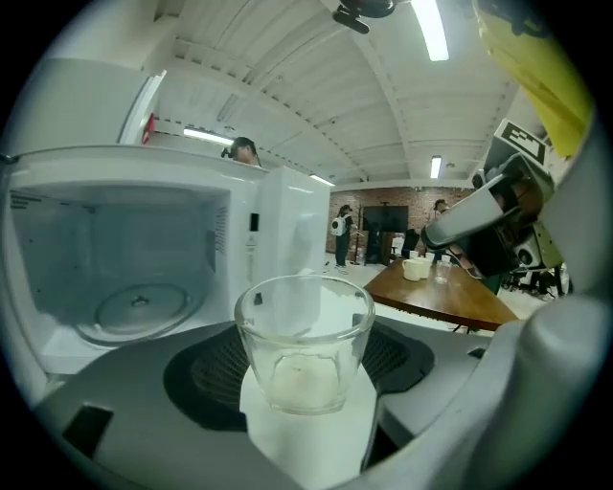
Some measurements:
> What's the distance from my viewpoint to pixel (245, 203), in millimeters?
The depth is 157 millimeters.
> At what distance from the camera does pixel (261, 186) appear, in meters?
About 0.167 meters from the camera.
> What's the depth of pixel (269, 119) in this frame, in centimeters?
Depth: 211.1 centimeters.
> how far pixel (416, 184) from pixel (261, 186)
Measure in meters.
My estimate is 5.020 meters.
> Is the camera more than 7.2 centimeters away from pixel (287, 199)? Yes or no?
Yes.
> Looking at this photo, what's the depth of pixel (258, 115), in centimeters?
Its depth is about 197.6 centimeters.
